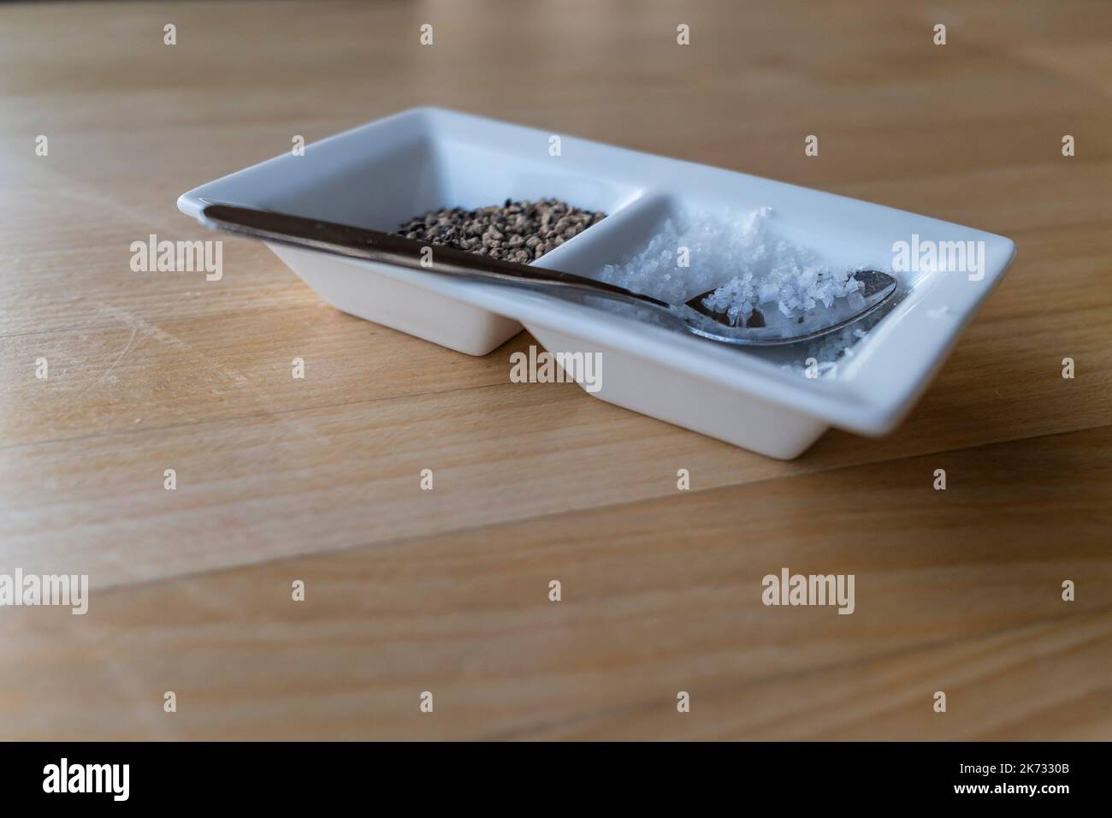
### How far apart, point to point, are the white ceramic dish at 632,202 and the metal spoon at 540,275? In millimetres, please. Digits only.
43

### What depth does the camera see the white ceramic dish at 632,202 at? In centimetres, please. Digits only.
27.0

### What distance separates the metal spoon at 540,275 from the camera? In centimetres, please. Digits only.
23.4

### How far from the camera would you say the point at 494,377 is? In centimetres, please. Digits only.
25.3

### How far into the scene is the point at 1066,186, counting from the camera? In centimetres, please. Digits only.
33.1

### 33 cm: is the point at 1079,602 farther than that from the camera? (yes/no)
No.

